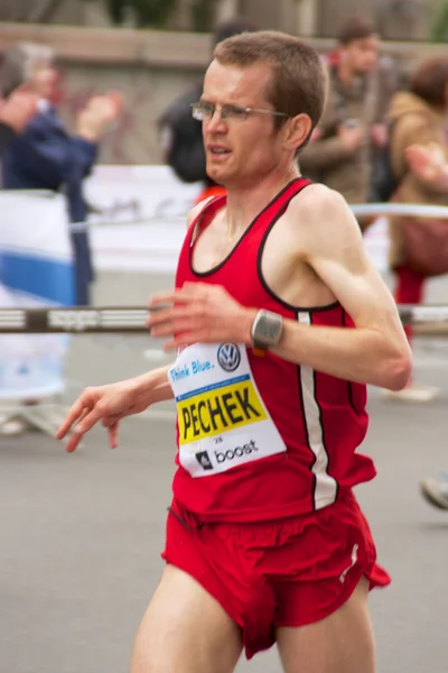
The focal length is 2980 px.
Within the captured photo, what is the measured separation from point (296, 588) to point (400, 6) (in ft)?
159

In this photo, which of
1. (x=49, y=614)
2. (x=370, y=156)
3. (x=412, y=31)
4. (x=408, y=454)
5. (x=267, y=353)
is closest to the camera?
(x=267, y=353)

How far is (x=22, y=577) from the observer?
10328 millimetres

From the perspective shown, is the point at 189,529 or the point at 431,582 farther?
the point at 431,582

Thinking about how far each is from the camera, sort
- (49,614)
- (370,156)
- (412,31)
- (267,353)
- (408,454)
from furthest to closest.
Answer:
(412,31), (370,156), (408,454), (49,614), (267,353)

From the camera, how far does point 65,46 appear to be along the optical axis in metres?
48.5

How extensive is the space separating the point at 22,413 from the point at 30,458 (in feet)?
4.19

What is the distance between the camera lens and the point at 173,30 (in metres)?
50.8

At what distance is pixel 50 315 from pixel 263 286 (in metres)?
8.99

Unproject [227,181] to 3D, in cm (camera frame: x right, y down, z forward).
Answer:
(1, -30, 585)

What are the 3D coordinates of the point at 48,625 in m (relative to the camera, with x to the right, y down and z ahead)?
(-0.55, 0.90, 9.30)

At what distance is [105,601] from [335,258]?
436cm

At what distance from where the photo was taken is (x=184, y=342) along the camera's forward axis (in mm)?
5434

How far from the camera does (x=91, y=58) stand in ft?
158

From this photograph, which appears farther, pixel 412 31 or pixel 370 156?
pixel 412 31

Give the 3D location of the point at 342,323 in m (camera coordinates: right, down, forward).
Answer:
(0.23, -0.02, 5.75)

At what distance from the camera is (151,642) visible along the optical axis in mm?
5641

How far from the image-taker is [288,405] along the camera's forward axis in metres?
5.81

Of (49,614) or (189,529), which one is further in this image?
(49,614)

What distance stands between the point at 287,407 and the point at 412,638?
3.45 m

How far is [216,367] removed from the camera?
5871mm

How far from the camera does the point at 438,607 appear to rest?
9.77 m

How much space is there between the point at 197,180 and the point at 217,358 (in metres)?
10.2
